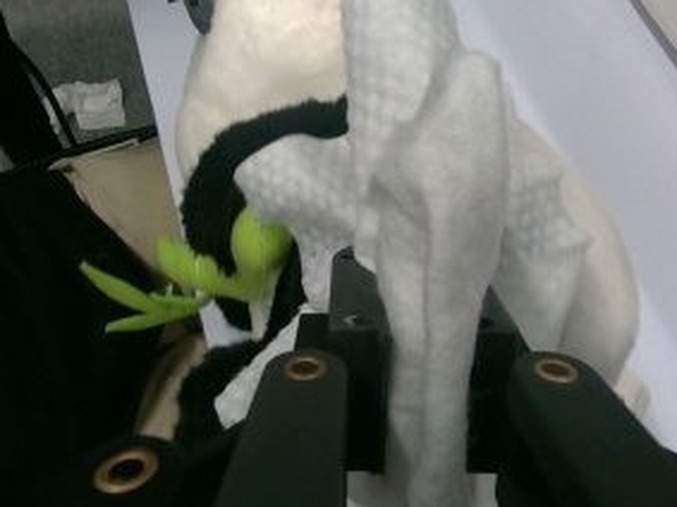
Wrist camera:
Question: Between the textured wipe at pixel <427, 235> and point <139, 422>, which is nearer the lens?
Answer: textured wipe at pixel <427, 235>

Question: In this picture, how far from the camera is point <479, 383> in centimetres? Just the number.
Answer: 7.8

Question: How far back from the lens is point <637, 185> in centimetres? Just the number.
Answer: 26.6

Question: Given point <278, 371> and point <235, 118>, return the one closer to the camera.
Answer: point <278, 371>

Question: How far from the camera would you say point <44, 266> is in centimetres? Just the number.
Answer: 35.8

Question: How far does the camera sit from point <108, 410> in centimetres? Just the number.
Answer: 34.5

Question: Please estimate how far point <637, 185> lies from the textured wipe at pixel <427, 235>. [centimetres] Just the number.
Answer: 24.2

